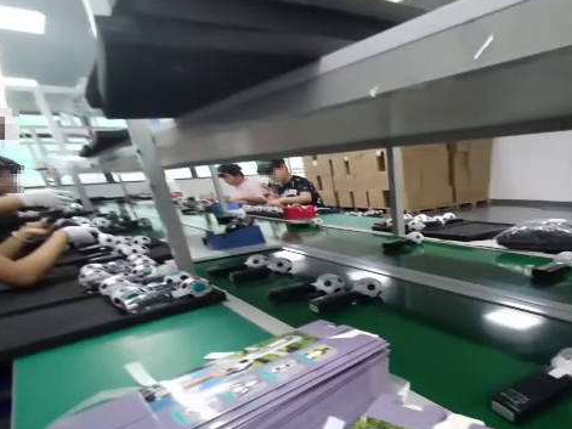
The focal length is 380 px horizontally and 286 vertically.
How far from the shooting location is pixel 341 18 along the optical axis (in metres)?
0.497

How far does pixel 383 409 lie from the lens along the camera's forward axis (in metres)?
0.356

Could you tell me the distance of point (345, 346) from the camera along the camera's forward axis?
0.411 m

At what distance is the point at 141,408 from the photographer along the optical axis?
0.380 metres

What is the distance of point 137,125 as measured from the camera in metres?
1.141

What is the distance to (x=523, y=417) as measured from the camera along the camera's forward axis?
0.320 meters

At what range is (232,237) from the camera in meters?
1.596

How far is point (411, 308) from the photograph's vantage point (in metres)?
1.618

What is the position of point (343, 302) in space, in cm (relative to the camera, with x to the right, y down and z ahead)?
(11.7, 24.5, 78.5)

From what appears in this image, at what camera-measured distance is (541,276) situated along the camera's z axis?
2.666ft
